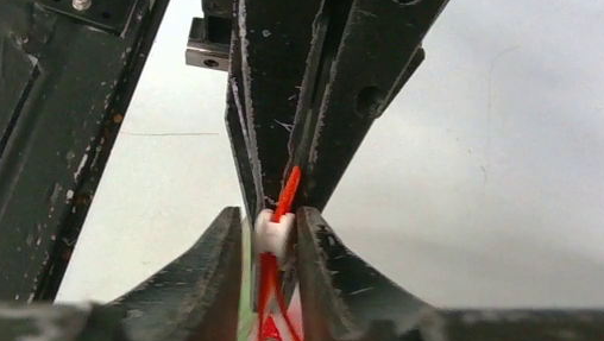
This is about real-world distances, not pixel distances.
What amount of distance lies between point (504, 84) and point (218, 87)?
272mm

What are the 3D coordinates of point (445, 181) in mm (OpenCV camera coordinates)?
(123, 9, 450)

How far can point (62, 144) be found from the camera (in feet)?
1.210

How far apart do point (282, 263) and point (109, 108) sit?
28.4 cm

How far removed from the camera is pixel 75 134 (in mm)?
373

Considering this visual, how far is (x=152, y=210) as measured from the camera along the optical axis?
1.237 feet

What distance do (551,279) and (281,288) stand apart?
0.376 meters

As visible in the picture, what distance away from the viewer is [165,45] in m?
0.413

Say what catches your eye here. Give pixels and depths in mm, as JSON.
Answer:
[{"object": "white slider", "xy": [274, 233], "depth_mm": 151}]

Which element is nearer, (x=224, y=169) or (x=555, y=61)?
(x=224, y=169)

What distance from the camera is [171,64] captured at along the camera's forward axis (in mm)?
410

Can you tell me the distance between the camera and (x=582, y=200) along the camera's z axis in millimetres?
484

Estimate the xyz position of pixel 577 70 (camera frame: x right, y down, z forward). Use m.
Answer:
(0.273, -0.100, 0.522)

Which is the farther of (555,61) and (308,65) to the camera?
(555,61)

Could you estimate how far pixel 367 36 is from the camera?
125 mm

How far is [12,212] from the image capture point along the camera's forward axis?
0.347 meters

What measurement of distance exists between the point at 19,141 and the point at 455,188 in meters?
0.353

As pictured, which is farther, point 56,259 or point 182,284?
point 56,259
